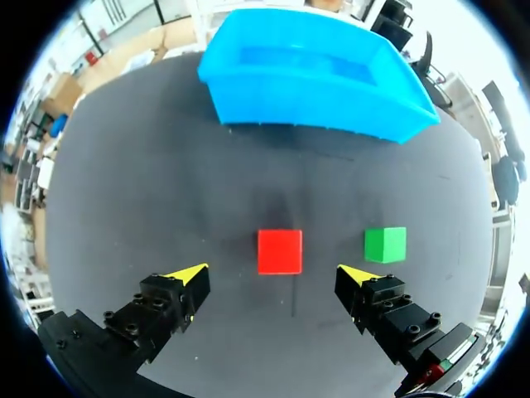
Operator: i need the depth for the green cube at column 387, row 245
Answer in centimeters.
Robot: Close to 11.9cm.
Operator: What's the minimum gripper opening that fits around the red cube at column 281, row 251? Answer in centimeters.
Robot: Best guess: 3.0cm.
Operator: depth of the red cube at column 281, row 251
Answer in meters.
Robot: About 0.112m from the camera.
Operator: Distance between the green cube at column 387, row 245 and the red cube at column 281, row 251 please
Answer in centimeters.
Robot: They're about 8.9cm apart.
